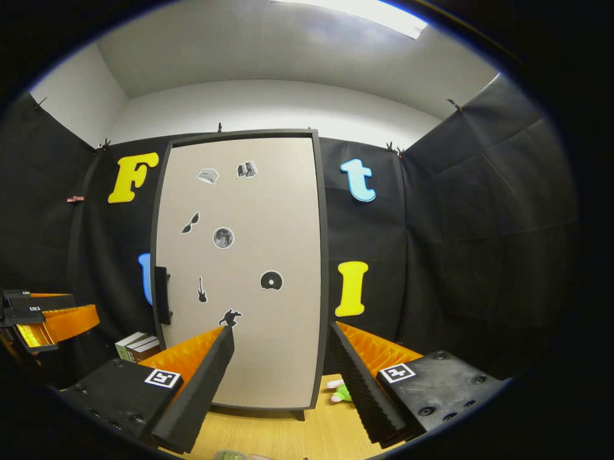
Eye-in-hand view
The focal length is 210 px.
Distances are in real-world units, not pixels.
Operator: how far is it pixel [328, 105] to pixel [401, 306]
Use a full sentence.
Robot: As the crow flies, pixel [328, 105] to pixel [401, 306] is 132.8 cm.
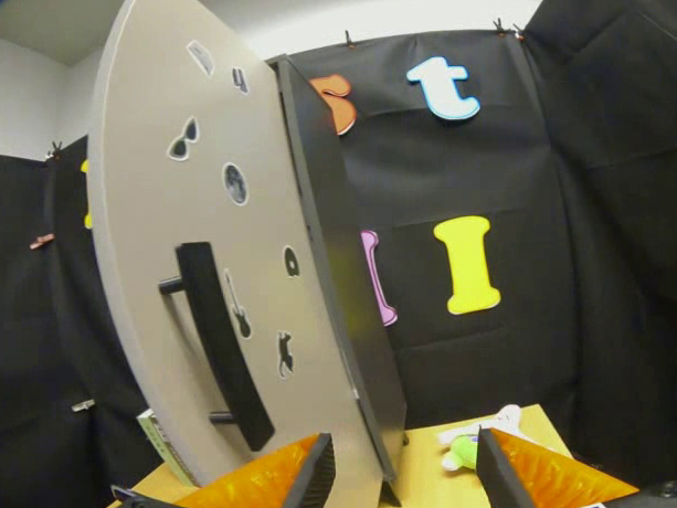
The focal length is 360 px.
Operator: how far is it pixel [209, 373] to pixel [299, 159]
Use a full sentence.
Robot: As the crow flies, pixel [209, 373] to pixel [299, 159] is 35.7 cm.
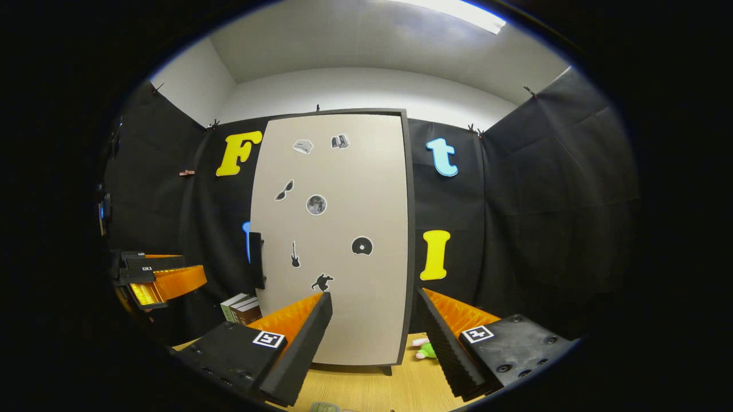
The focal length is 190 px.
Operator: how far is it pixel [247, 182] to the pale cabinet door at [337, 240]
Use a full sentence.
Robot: As the crow flies, pixel [247, 182] to the pale cabinet door at [337, 240] is 59.4 cm.
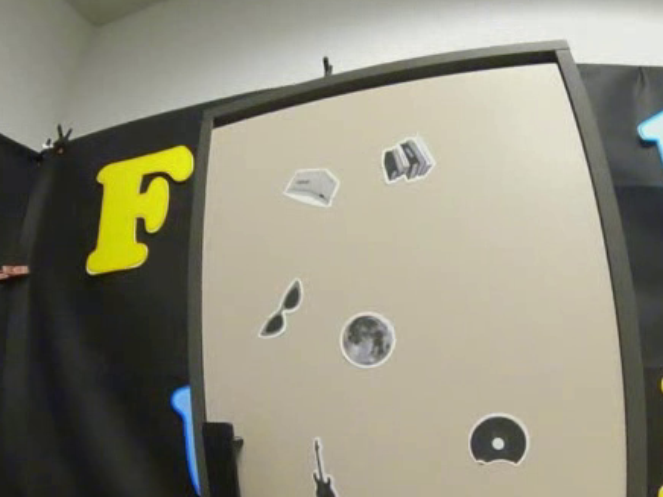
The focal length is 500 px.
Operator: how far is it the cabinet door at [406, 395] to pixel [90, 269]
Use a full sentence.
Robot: As the crow flies, the cabinet door at [406, 395] to pixel [90, 269] is 93.5 cm.
